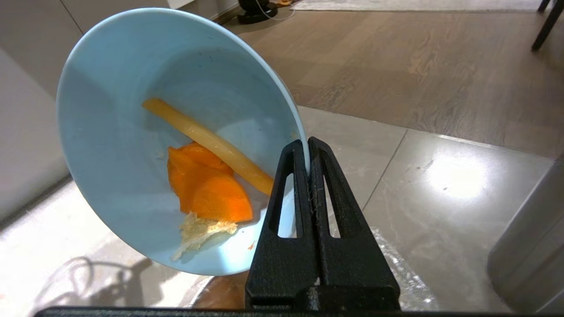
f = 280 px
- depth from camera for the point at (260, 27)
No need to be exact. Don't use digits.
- Two hundred three centimetres
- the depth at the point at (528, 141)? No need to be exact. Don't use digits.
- Eighty centimetres
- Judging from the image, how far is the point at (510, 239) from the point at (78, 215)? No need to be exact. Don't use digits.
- One hundred fourteen centimetres
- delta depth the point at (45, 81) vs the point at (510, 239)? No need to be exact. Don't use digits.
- Thirty-eight centimetres
